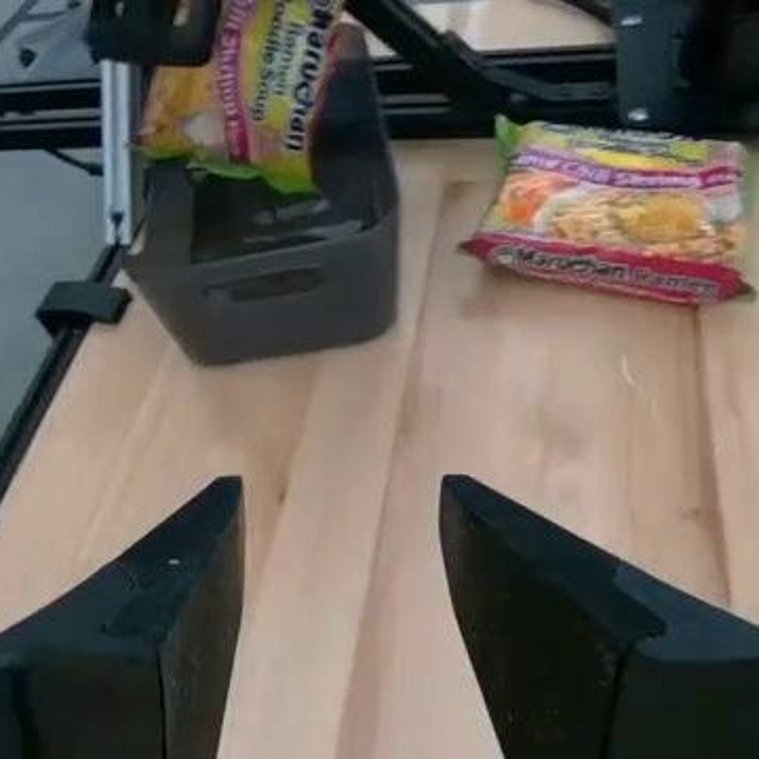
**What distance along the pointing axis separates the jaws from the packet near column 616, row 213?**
25.8 centimetres

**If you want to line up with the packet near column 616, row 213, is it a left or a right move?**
Right

